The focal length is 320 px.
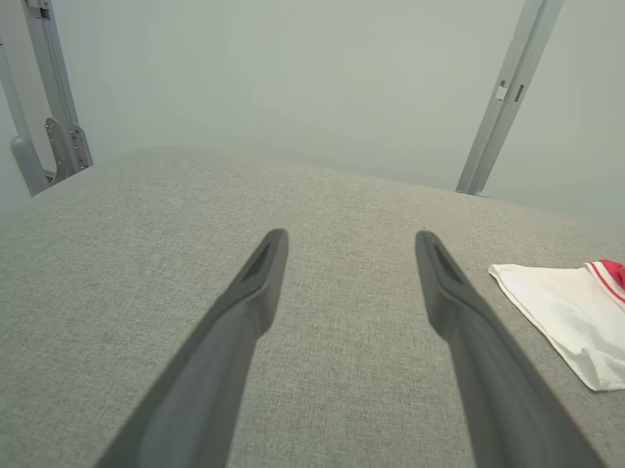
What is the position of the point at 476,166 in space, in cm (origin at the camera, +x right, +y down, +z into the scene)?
(39.1, -16.2, 72.0)

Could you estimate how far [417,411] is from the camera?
7.40 inches

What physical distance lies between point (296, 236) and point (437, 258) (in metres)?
0.22

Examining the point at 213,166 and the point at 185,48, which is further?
the point at 185,48

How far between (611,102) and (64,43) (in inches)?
47.04

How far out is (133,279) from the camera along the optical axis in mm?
253

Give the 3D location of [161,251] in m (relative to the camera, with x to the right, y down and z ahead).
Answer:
(-0.127, 0.015, 0.279)

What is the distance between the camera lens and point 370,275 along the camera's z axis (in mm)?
271

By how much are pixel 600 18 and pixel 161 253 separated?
0.84m

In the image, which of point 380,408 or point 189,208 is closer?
point 380,408

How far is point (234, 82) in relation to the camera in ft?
2.30

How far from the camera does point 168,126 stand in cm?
78.3

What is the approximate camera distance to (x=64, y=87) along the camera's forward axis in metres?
0.76

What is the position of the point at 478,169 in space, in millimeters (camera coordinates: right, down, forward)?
(399, -155, 728)

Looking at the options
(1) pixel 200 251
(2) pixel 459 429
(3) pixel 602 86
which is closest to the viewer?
(2) pixel 459 429

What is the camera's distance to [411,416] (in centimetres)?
18.6

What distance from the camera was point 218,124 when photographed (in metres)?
0.76

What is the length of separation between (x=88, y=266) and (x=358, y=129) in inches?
23.54

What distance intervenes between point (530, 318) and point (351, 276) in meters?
0.15

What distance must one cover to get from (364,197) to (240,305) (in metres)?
0.33

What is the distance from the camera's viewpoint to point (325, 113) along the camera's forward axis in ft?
2.32

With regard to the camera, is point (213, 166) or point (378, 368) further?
point (213, 166)

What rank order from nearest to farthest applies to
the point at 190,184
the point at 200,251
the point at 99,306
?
the point at 99,306 < the point at 200,251 < the point at 190,184
